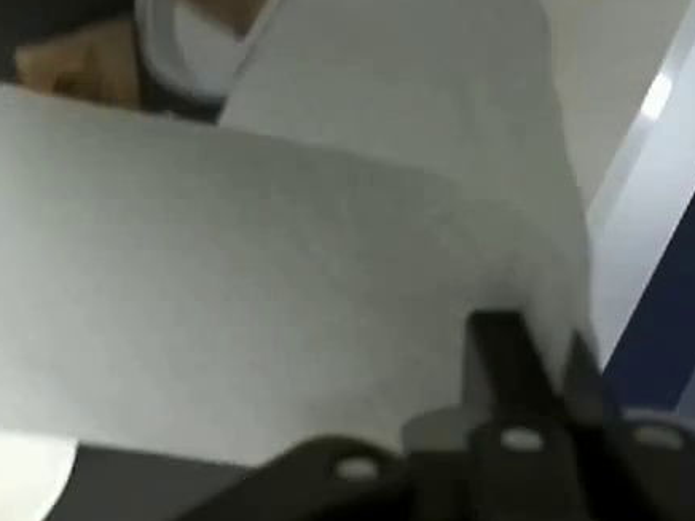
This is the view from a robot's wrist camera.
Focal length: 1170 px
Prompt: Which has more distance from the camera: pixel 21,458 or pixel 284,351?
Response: pixel 21,458

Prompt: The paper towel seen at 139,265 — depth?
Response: about 176 millimetres

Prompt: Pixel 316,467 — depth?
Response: about 119 millimetres

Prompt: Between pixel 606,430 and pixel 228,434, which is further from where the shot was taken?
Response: pixel 228,434

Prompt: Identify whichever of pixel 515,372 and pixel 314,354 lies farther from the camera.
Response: pixel 314,354

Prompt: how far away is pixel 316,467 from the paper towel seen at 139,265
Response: about 67 millimetres

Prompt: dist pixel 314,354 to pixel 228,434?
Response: about 19 millimetres

